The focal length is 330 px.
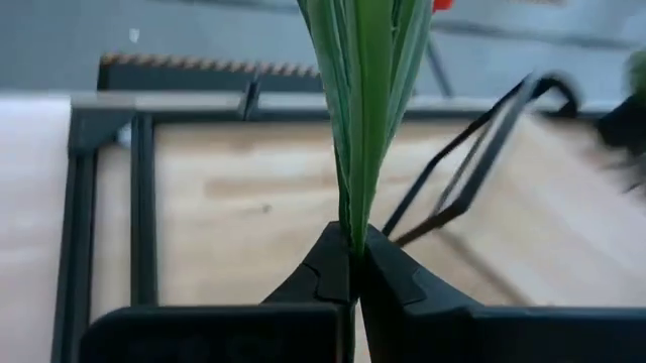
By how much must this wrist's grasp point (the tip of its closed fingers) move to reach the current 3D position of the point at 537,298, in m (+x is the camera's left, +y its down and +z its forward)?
(-0.153, 0.069, 0.139)

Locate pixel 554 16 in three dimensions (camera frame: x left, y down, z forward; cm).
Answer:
(-182.9, -133.7, 257.4)

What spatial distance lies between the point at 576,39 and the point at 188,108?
3172 mm

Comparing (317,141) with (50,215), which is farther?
(317,141)

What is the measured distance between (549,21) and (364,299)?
326.7 cm

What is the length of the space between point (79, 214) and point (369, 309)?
0.336 metres

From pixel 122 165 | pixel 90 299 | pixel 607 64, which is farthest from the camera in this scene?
pixel 607 64

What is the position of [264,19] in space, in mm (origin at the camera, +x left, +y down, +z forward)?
(306, -839, 1655)

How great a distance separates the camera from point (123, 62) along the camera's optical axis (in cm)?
127.7

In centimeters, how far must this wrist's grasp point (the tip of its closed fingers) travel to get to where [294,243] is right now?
26.7

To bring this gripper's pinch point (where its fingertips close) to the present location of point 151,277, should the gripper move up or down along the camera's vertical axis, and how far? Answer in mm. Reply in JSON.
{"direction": "down", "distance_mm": 69}

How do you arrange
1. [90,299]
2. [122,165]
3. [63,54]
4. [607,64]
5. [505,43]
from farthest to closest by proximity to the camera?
[607,64] > [505,43] > [63,54] > [122,165] > [90,299]

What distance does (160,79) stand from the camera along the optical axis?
125.5 centimetres

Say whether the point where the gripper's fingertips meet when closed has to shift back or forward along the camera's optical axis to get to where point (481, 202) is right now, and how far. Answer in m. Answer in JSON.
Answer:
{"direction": "forward", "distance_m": 0.164}

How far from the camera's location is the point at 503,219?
0.891ft

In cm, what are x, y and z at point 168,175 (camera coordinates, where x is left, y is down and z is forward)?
(17.5, -0.9, 36.3)

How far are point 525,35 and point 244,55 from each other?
206.5 centimetres

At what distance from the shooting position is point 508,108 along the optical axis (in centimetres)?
30.0

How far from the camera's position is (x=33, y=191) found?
30.4 cm

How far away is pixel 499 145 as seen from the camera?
26.9 cm

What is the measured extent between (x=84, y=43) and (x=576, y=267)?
5.651 feet

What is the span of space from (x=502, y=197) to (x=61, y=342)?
0.384 meters

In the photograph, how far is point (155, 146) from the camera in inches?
14.69

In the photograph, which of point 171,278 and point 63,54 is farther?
point 63,54

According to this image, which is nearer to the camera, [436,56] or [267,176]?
[267,176]

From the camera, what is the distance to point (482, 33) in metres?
2.211

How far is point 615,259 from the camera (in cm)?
28.7
